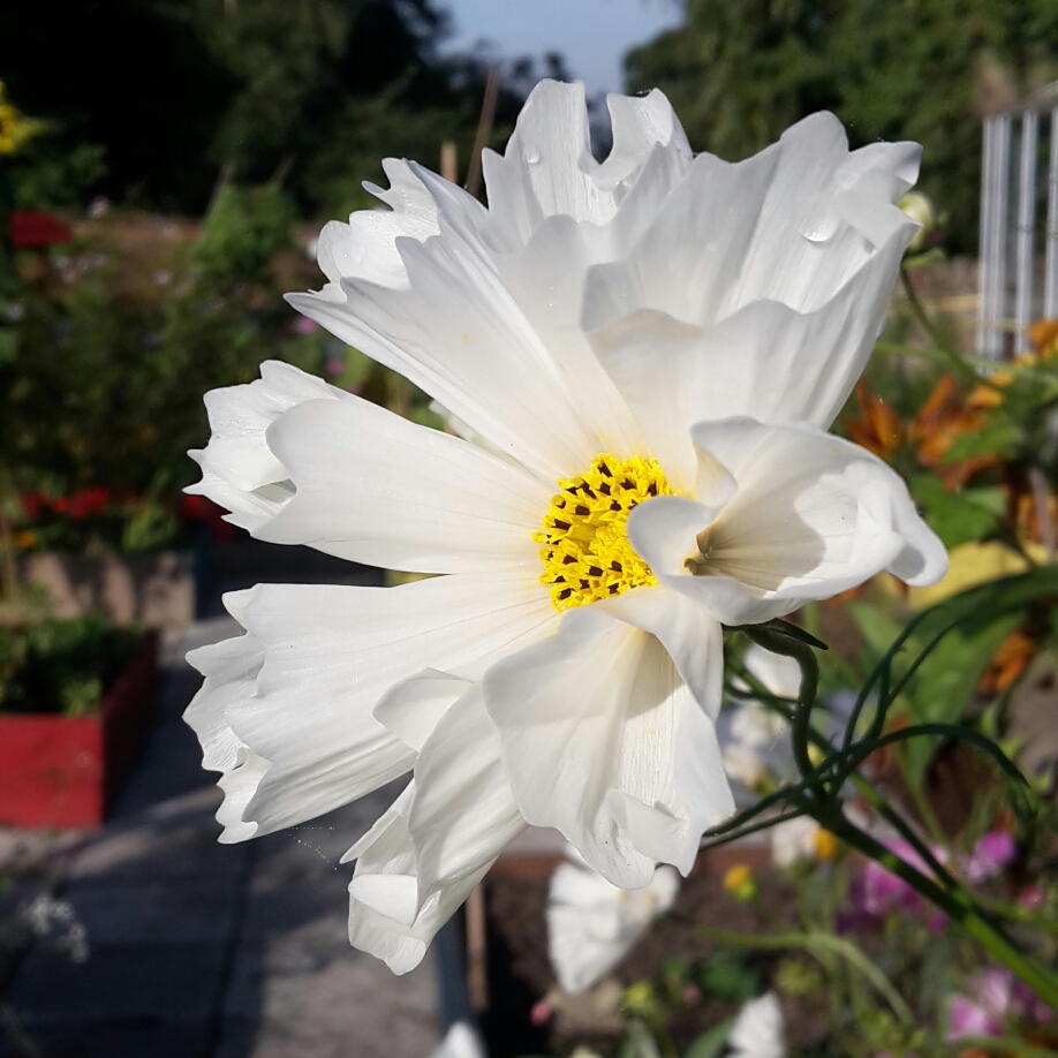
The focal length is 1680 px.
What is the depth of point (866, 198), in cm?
12.6
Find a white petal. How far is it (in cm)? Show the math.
Position in the image: (352, 677)
Endpoints: (224, 763), (524, 576)
Size in pixels = sqrt((524 - 224)^2 + (763 - 576)^2) = 354 px
Physical size: about 2.9 cm
Depth = focal length * physical size / size in pixels = 1680 * 2.9 / 354 = 13.8 cm
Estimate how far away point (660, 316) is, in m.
0.13
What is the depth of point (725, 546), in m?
0.14
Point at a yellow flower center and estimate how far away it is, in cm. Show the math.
Position in the image: (597, 531)
Endpoints: (560, 611), (628, 459)
Size in pixels = sqrt((628 - 560)^2 + (611 - 459)^2) = 167 px
Physical size: about 1.4 cm
Depth = focal length * physical size / size in pixels = 1680 * 1.4 / 167 = 14.1 cm
